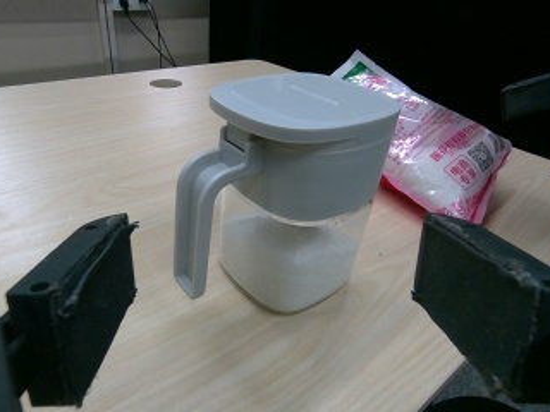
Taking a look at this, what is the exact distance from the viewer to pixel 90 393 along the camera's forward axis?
160 millimetres

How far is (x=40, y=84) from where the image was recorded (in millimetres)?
498

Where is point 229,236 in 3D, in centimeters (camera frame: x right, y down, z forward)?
(-2.6, 1.7, 21.2)

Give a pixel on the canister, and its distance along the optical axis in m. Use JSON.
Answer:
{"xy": [286, 193], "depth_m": 0.167}

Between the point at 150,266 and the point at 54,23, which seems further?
the point at 54,23

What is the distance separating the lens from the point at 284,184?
0.165m

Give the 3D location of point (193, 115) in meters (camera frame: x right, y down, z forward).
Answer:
(-0.102, -0.112, 0.458)

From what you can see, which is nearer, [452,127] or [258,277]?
[258,277]

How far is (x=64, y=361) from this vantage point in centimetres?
6.3

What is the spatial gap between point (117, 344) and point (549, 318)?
0.586 feet

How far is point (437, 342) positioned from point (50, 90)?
1.752 ft

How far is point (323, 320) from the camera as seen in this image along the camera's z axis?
21.3 centimetres

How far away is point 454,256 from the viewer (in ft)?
0.282

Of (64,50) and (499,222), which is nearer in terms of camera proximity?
(499,222)

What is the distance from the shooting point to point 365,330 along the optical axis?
21.1cm

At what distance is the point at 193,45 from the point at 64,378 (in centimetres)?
194.7

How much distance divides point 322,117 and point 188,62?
184.9 cm

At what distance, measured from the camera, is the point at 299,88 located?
0.190m
